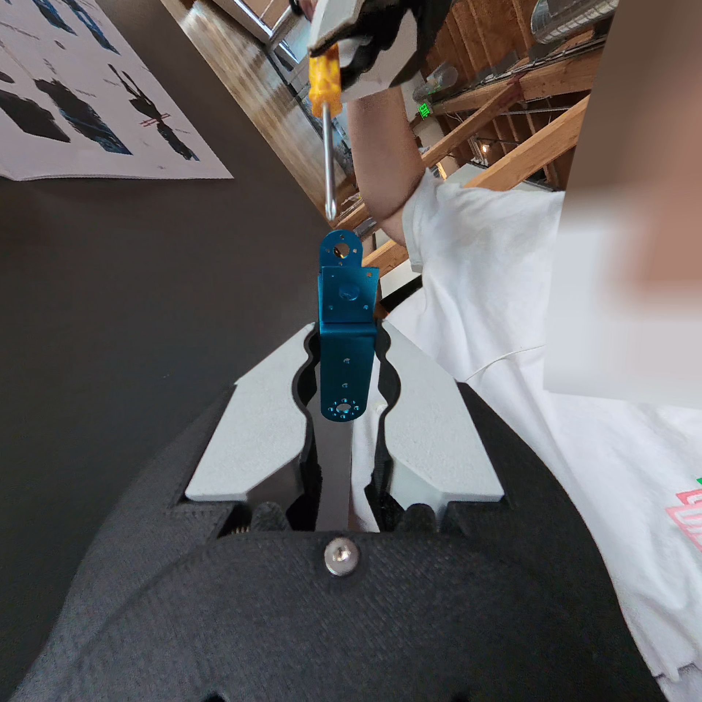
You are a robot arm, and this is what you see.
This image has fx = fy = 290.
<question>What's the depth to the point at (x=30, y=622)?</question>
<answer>Around 8.0 centimeters</answer>
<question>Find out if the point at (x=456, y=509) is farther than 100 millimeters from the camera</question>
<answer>No</answer>
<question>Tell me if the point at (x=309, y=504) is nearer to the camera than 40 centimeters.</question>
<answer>Yes</answer>
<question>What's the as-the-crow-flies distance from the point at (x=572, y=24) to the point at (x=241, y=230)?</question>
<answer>Around 341.5 centimeters</answer>
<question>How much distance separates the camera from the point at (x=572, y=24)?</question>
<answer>Around 215.1 centimeters</answer>
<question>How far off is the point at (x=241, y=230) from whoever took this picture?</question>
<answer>Around 27.3 centimeters</answer>
